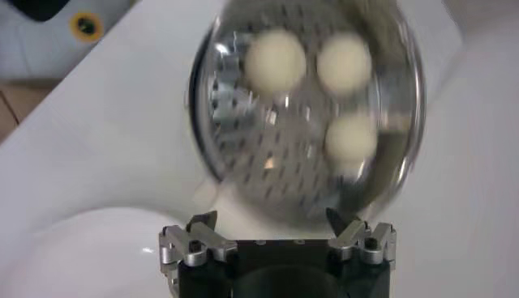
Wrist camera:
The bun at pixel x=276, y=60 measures 7.3 cm across.
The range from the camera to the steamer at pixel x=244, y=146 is 33.2 cm.
